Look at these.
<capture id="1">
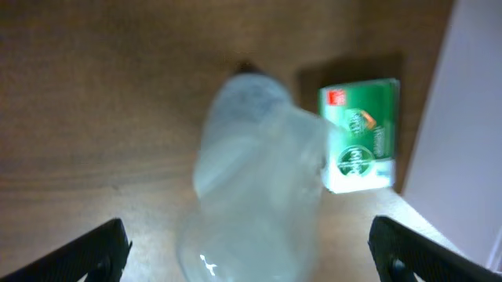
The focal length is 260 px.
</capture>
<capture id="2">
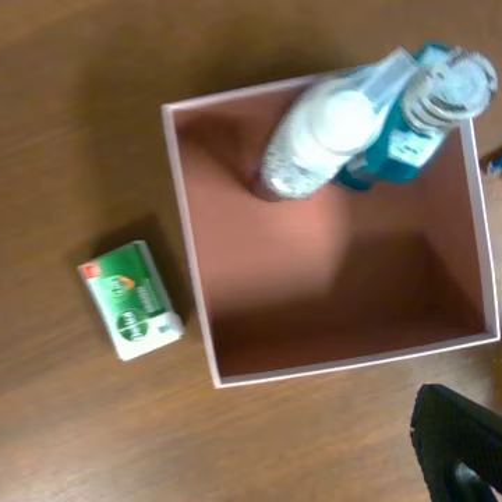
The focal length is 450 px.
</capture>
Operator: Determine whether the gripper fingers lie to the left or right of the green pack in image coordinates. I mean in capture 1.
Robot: left
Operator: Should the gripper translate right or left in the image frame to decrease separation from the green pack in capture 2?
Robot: left
